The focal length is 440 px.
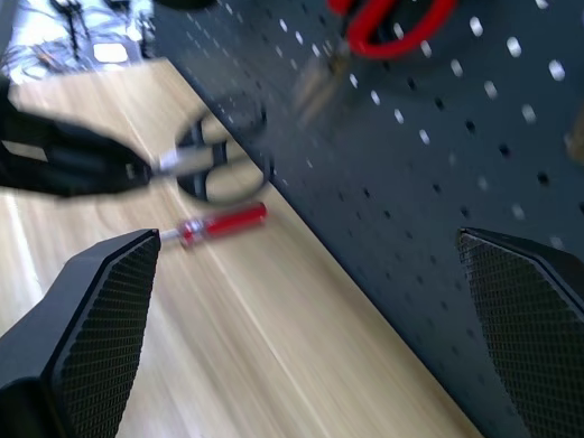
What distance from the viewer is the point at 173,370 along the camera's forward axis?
1.067 feet

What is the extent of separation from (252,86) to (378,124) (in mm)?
195

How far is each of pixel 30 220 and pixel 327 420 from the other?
311 mm

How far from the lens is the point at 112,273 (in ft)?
0.244

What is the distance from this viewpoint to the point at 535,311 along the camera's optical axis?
79 mm

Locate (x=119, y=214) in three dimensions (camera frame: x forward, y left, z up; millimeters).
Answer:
(415, 166, 4)

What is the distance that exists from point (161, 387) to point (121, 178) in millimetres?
156

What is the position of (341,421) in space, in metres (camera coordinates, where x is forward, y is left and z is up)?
(0.323, -0.035, -0.145)

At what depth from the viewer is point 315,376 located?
341 mm

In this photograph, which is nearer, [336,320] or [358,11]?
[358,11]

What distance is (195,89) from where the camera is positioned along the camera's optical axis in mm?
595

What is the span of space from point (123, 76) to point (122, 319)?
568mm

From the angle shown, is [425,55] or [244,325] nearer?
[425,55]

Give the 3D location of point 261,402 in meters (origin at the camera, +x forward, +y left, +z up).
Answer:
(0.322, 0.022, -0.132)

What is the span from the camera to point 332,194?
1.400ft

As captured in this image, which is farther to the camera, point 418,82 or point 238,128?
point 238,128

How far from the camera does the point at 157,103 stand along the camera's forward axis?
0.535 metres

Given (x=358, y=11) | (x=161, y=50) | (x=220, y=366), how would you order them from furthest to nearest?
(x=161, y=50), (x=220, y=366), (x=358, y=11)

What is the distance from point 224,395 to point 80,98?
40.6cm

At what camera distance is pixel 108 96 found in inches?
21.01

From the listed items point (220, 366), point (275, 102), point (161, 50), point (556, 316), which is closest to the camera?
point (556, 316)

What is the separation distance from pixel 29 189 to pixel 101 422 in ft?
0.681

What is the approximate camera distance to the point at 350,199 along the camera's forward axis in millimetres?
408
